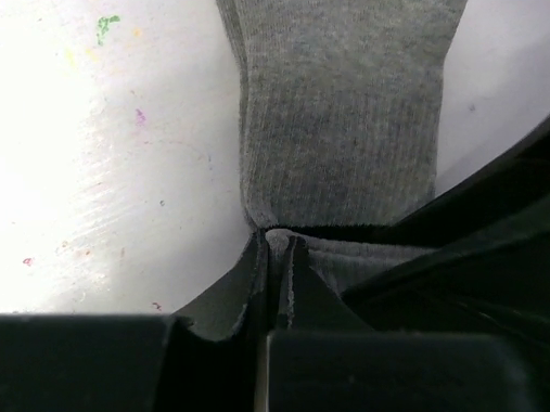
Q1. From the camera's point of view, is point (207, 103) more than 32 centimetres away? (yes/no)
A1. No

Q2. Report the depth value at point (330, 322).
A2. It's roughly 7.7 centimetres from the lens.

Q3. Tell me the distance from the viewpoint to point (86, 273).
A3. Roughly 14.5 centimetres.

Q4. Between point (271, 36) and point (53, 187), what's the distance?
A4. Just about 8.8 centimetres.

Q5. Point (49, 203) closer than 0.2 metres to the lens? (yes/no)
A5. Yes

